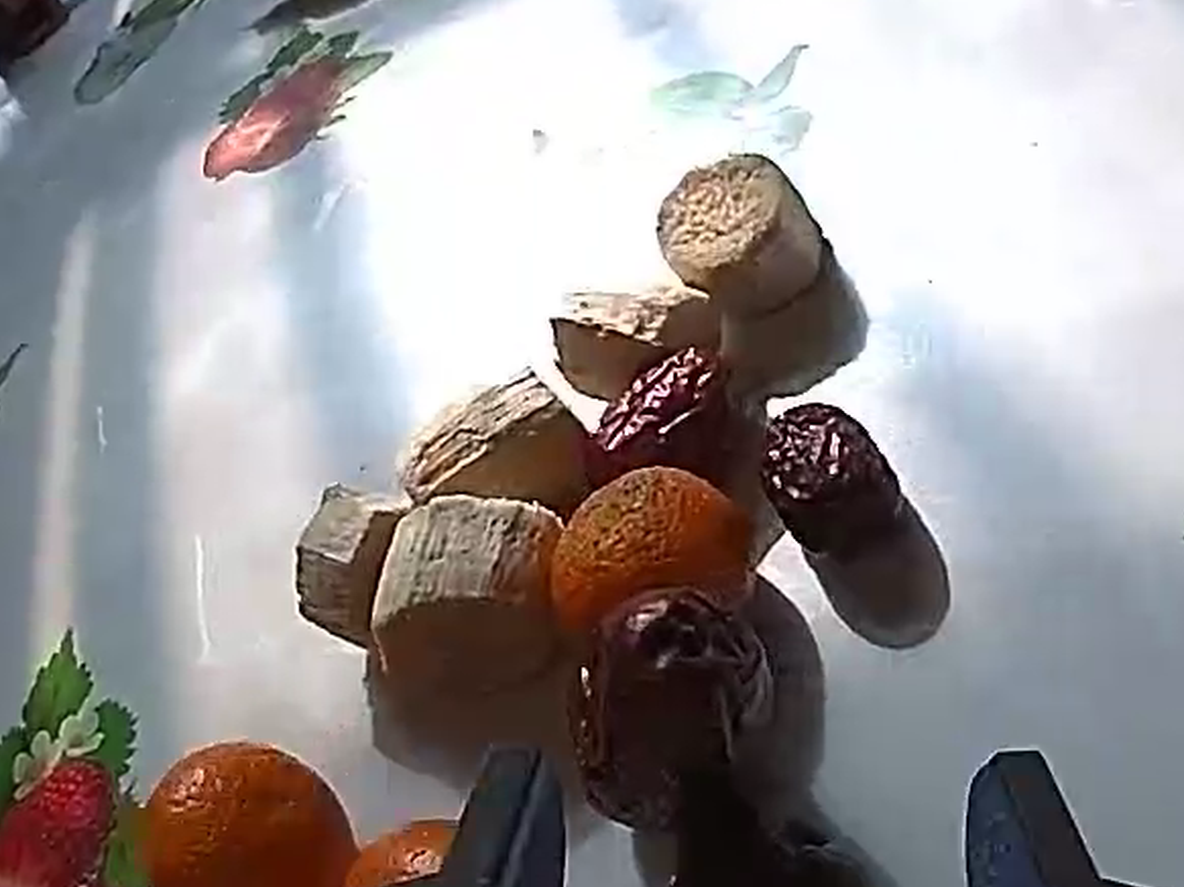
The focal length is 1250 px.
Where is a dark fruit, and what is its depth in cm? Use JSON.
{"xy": [831, 487], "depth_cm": 18.4}
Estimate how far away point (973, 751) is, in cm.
16.8
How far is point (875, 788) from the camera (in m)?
0.170
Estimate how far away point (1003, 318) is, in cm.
21.2
